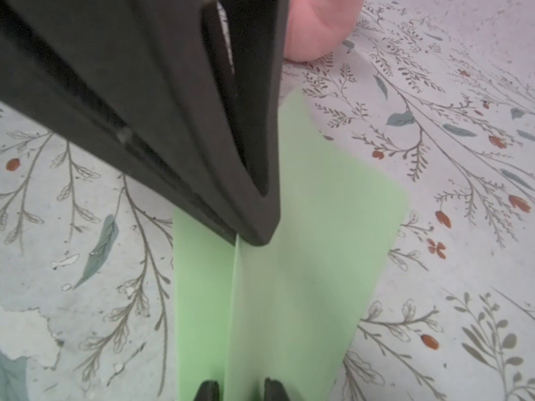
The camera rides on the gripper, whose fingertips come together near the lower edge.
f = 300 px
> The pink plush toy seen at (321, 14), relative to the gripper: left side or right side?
For the pink plush toy seen at (321, 14), it's right.
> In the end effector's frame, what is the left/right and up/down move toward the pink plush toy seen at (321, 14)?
In gripper coordinates, pointing the fingers straight at the pink plush toy seen at (321, 14) calls for a shift of 6.3cm to the right and 12.1cm up.
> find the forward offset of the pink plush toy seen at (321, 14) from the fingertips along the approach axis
Roughly 20.6cm ahead of the tips.
